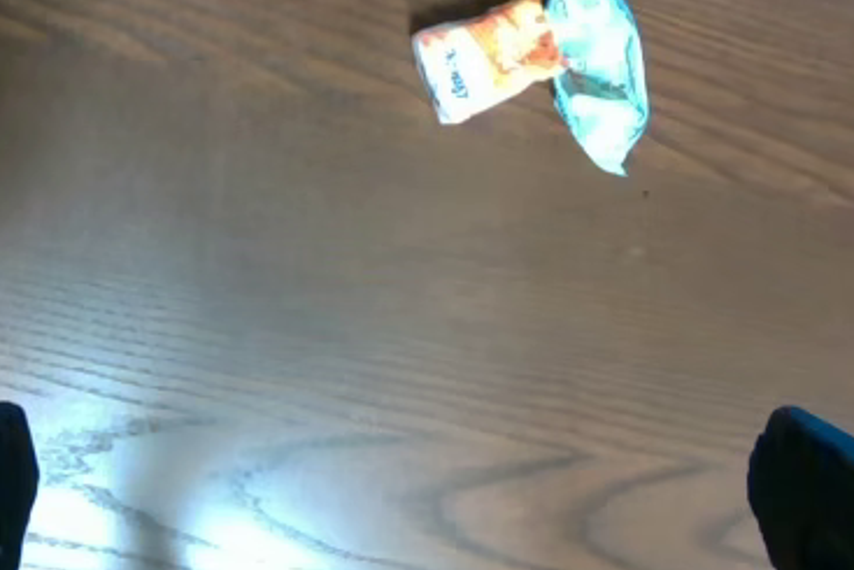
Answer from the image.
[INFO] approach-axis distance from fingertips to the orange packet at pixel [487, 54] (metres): 0.32
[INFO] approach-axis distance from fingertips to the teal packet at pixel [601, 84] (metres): 0.32
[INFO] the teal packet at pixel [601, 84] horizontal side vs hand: right
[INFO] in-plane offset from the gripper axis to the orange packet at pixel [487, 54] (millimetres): right by 53 / down by 43
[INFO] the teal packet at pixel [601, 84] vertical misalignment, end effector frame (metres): down by 0.06
